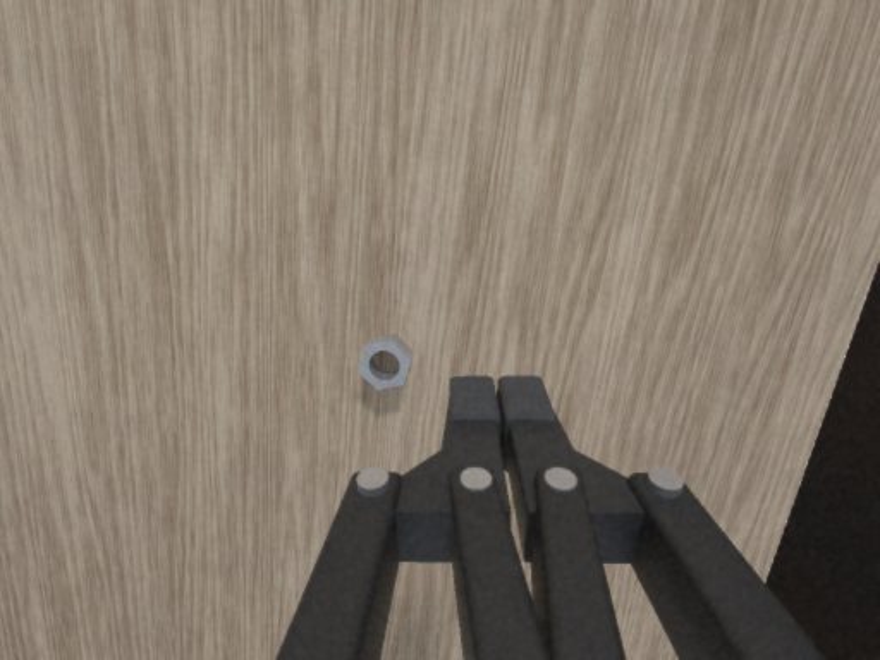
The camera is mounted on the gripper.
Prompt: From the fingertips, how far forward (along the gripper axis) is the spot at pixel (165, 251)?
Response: 9.7 cm

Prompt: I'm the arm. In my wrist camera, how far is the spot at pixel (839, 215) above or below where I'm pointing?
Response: Up by 2.4 cm

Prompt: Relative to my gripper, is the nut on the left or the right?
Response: Left

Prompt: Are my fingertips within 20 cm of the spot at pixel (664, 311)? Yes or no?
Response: Yes

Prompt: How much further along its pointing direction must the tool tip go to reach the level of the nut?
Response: 8.0 cm

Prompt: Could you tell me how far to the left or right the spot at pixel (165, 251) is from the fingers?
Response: Left by 12.6 cm

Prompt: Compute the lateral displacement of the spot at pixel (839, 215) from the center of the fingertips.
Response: Right by 13.4 cm

